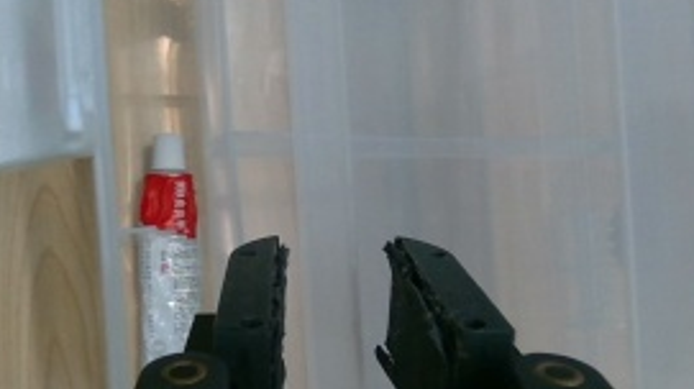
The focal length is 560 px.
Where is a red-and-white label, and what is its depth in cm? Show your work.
Position in the image: (170, 213)
Edges: (169, 175), (169, 229)
Apparent span = 229 - 175 = 54 px
Real span ≈ 2.4 cm
Depth = focal length · real span / apparent span = 560 · 2.4 / 54 = 24.9 cm
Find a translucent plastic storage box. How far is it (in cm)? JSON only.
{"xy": [539, 103], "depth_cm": 29.1}
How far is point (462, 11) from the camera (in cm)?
28.8
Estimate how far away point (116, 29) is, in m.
0.26
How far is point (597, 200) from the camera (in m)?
0.30
